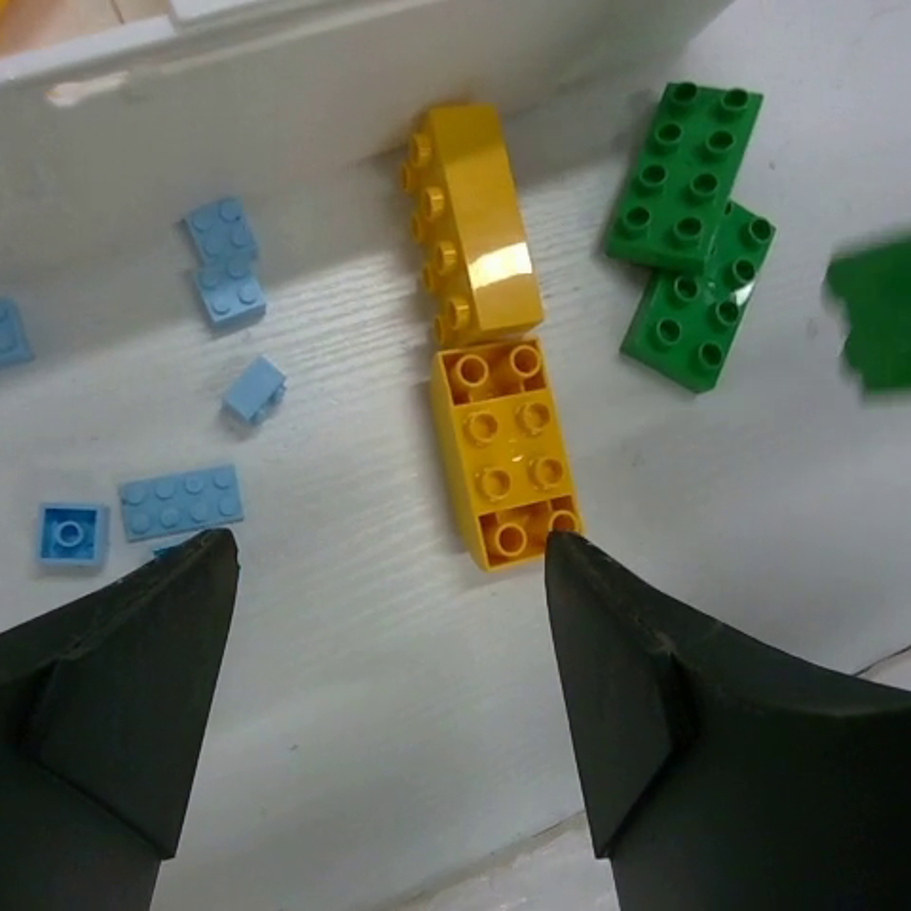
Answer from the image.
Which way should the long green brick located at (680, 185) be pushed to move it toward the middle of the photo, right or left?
Left
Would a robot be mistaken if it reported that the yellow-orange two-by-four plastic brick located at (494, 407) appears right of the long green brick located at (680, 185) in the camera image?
Yes
